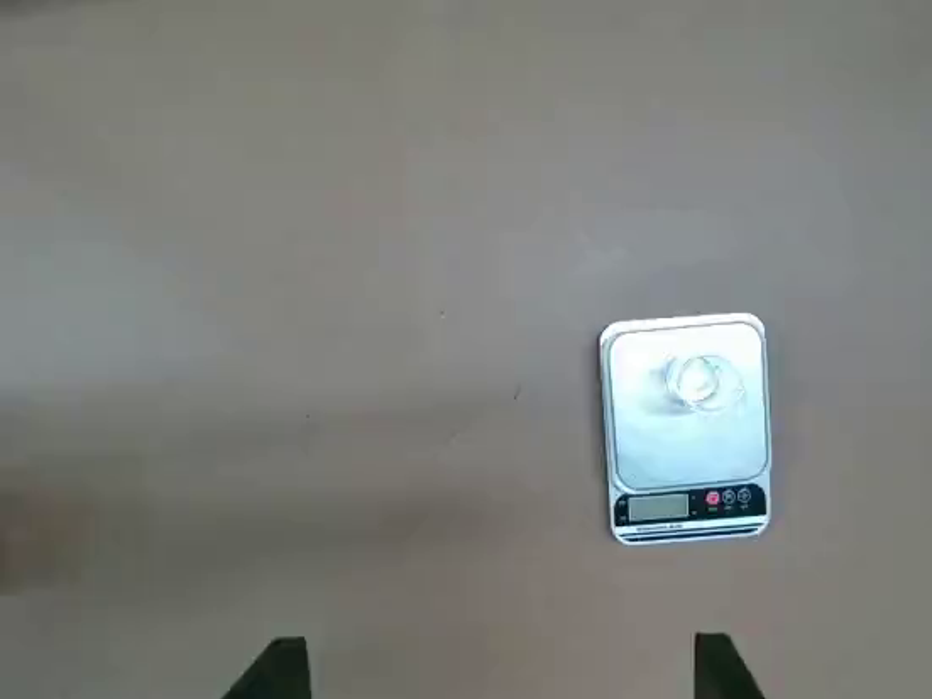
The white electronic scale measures 5.8 in across.
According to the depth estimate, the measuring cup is 22.3 in from the camera.
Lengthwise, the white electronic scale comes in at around 8.1 in.
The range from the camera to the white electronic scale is 22.7 in.
